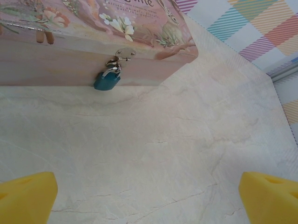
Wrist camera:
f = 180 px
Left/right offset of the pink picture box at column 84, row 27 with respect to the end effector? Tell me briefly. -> Approximately 52 millimetres left.
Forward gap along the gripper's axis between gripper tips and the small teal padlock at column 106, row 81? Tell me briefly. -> About 134 millimetres along the axis.
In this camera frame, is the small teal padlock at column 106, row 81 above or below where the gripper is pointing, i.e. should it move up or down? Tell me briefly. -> Up in the wrist-cam view.
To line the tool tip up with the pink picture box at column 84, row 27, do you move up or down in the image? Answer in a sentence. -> I'd say up.
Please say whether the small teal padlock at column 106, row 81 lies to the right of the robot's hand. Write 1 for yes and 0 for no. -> 0
